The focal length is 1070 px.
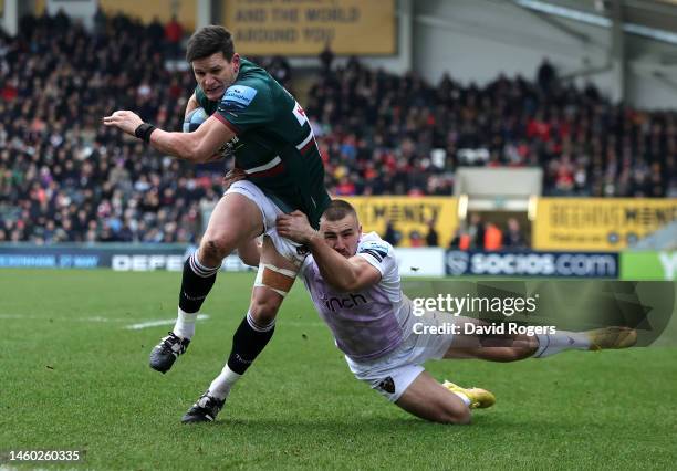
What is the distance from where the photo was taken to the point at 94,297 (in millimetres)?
14781

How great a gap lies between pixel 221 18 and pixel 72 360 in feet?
97.4

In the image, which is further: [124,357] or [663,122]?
[663,122]

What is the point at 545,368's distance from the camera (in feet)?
28.9

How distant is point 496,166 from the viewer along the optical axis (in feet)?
96.1

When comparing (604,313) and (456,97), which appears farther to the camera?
(456,97)

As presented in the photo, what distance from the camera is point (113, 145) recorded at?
29922 millimetres

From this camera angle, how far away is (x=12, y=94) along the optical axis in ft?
108

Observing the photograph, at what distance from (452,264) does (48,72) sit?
16.6 m

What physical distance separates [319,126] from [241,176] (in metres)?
25.9

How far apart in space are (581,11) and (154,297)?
22.9 meters

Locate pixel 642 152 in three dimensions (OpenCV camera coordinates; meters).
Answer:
(8.58, -2.36, 30.12)

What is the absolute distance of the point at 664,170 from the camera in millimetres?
28969

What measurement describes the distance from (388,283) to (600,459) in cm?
162

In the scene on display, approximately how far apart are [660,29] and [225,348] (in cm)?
2662

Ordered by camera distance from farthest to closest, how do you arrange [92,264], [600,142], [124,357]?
[600,142] > [92,264] > [124,357]

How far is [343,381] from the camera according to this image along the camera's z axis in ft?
24.9

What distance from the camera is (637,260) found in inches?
885

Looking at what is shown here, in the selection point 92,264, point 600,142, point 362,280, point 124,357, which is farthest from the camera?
point 600,142

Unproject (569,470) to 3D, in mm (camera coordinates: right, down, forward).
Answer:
(990, 1009, 4574)

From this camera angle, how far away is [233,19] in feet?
118

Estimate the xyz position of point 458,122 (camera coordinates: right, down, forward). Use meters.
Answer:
(3.61, -3.41, 32.06)

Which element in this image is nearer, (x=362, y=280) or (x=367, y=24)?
(x=362, y=280)
